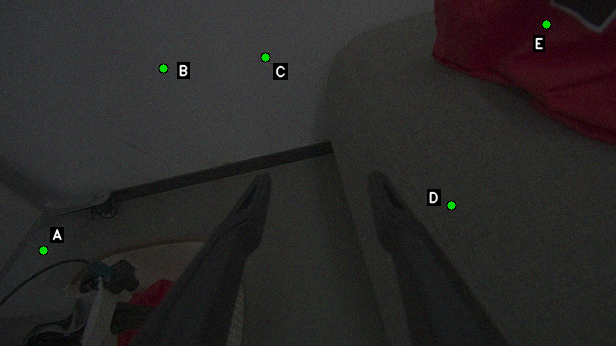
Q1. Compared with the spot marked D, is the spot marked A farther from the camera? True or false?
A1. true

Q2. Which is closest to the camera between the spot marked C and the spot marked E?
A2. the spot marked E

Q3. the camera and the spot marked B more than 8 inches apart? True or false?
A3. true

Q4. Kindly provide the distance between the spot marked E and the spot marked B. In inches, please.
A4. 21.6 inches

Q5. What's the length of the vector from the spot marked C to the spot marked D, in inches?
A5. 17.1 inches

